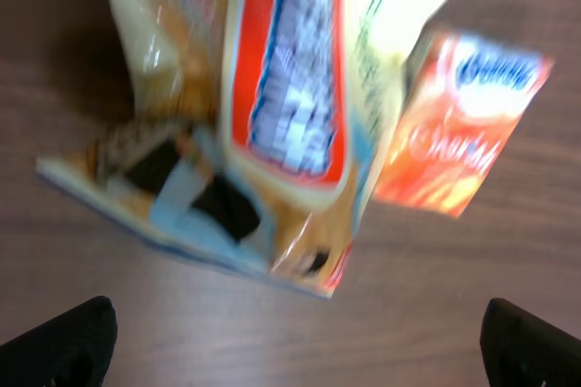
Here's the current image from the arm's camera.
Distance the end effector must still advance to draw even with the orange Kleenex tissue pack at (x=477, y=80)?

7 centimeters

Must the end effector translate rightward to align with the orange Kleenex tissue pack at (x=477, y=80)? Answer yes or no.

Yes

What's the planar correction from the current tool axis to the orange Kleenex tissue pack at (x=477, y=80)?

7 centimeters to the right, 5 centimeters up

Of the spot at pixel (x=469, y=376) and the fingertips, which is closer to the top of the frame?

The fingertips

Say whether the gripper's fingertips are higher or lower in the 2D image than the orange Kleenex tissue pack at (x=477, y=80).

Lower

